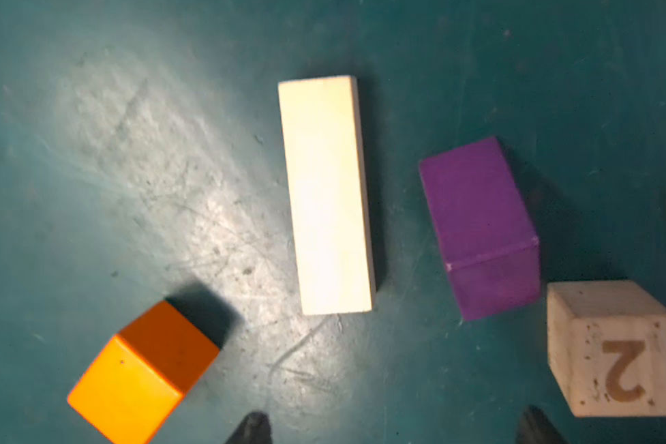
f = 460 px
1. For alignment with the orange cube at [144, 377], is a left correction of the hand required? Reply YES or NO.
YES
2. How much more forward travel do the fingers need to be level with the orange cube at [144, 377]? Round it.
About 4 centimetres
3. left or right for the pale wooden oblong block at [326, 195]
Left
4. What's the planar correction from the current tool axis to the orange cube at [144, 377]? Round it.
8 centimetres to the left, then 3 centimetres down
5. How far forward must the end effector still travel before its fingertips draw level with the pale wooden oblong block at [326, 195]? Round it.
About 7 centimetres
